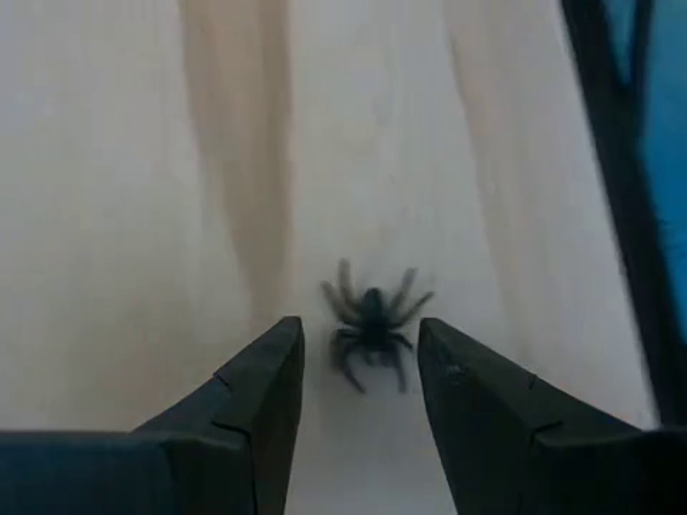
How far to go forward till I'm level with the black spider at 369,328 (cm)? 1.4
